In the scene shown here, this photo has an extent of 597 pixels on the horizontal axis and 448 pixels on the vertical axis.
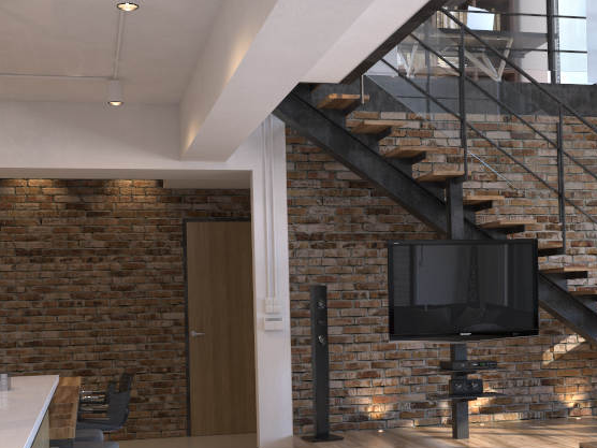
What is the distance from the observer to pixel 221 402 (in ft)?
30.5

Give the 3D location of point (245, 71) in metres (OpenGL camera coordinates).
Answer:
(-0.26, 0.75, -4.78)

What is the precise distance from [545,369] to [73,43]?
15.8 ft

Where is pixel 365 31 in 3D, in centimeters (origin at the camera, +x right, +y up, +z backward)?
(40, 113, -572)

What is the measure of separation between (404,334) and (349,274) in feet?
3.51

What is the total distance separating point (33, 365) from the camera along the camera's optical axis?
8975 mm

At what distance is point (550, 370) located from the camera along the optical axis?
8.19 metres

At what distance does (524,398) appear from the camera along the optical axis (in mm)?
8114

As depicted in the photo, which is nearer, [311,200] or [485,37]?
[311,200]

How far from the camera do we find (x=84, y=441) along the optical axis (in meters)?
6.17

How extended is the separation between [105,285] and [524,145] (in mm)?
4221

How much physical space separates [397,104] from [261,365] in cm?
247

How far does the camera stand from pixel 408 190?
7.56m

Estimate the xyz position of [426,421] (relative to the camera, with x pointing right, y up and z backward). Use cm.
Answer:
(108, -167, -791)

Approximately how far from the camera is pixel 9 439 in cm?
271

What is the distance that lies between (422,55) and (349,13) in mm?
3381

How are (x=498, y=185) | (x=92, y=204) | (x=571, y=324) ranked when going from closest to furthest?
(x=571, y=324), (x=498, y=185), (x=92, y=204)

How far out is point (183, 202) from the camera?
9.41 meters

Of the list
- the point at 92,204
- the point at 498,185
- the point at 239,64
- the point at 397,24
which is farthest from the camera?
the point at 92,204

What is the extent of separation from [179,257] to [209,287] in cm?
41

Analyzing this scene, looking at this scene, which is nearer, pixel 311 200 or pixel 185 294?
pixel 311 200

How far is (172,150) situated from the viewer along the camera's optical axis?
7.66 meters

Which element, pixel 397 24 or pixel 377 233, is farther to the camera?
pixel 377 233
